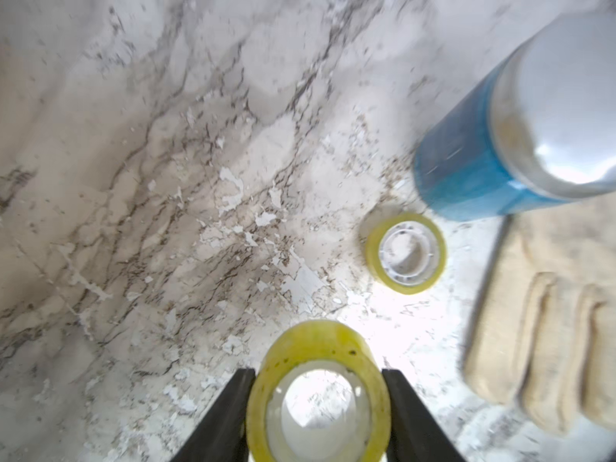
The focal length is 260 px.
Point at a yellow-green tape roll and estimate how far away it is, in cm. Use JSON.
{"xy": [320, 343], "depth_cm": 7.4}
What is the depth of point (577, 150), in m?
0.09
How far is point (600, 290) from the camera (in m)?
0.16
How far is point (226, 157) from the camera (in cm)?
16.5
